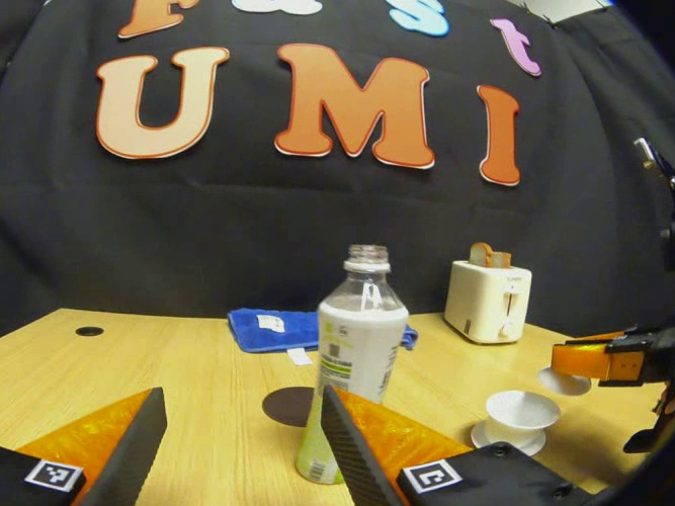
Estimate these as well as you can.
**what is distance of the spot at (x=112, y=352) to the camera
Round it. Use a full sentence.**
The spot at (x=112, y=352) appears at a camera distance of 38 centimeters.

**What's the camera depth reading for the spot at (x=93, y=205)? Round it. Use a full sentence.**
By my estimate, the spot at (x=93, y=205) is 52 centimeters from the camera.

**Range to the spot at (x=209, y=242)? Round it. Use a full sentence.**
The spot at (x=209, y=242) appears at a camera distance of 59 centimeters.

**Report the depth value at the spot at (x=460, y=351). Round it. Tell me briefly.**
The spot at (x=460, y=351) sits 50 centimeters from the camera.

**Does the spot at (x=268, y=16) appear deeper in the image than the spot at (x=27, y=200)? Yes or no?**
Yes.

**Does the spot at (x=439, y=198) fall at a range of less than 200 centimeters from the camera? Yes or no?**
Yes.

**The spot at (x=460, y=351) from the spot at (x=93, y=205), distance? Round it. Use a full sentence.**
The spot at (x=460, y=351) and the spot at (x=93, y=205) sit about 77 centimeters from each other.

